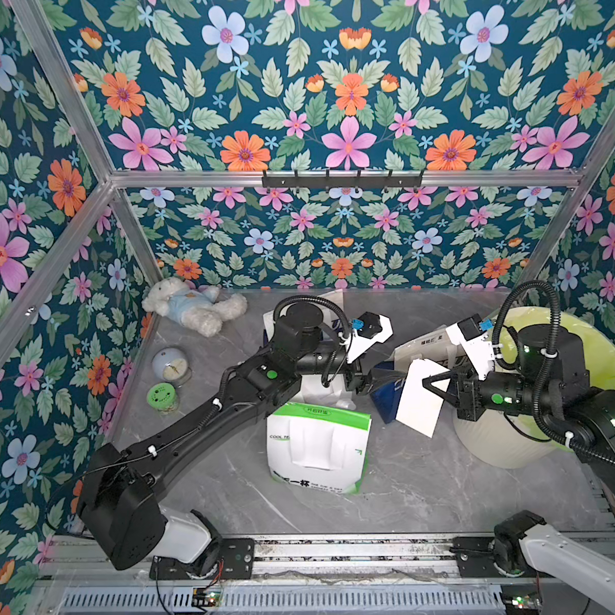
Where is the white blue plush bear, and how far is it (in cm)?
(196, 308), 106.8 cm
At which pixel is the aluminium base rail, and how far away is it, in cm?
(403, 561), 75.7 cm
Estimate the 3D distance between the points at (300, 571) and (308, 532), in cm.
7.1
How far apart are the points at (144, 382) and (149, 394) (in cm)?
10.0
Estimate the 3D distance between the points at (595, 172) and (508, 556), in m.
0.894
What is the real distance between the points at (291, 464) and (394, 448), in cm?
27.6
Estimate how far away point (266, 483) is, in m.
0.852
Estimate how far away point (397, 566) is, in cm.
74.9
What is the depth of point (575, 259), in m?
1.010
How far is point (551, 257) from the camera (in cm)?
111.0
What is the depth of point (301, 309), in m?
0.568
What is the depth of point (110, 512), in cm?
44.2
